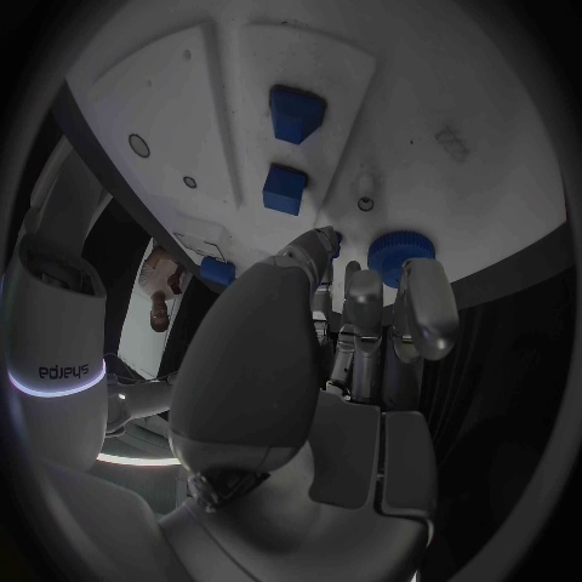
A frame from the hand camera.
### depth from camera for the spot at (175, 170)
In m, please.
approximately 0.098m

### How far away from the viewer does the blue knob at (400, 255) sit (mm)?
approximately 119mm

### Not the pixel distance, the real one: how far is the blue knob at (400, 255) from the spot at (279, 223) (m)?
approximately 0.104m

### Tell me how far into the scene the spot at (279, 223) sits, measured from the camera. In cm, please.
approximately 13.7cm

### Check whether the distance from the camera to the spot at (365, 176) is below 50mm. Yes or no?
no

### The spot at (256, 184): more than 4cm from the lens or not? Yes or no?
yes

